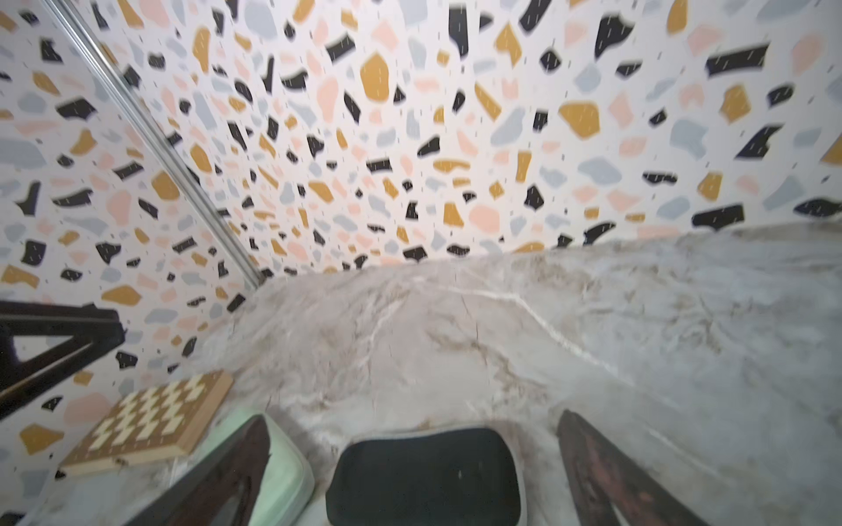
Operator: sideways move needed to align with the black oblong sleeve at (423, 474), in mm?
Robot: right: 7
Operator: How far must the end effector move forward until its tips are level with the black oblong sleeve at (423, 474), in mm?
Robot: 96
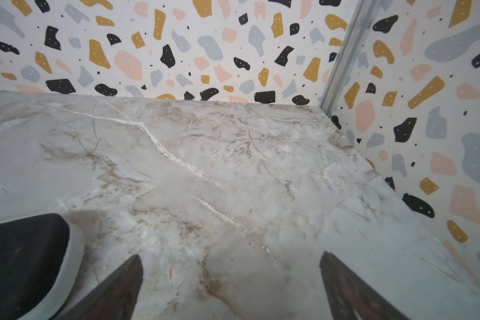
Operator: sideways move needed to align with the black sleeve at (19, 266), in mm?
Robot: left: 160
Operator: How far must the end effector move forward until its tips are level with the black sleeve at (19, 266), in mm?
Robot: 24
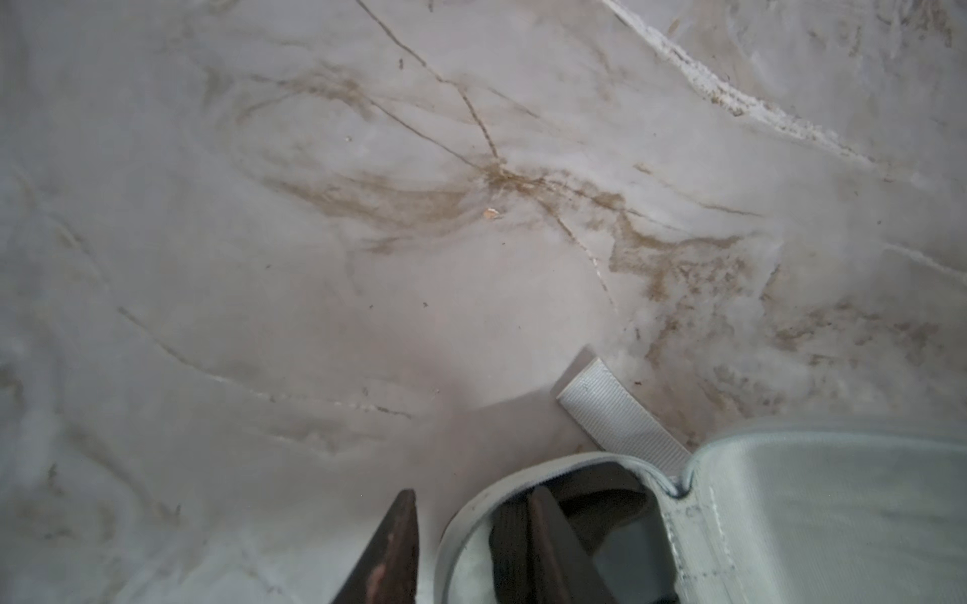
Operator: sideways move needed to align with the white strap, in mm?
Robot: right: 53
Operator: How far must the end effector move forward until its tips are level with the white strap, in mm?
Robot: 37
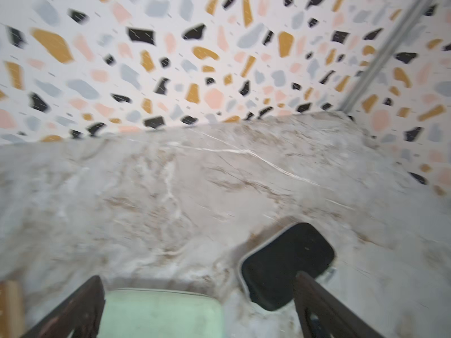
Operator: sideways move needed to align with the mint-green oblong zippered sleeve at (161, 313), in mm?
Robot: left: 52
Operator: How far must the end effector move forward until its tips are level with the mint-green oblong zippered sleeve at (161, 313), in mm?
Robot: 85
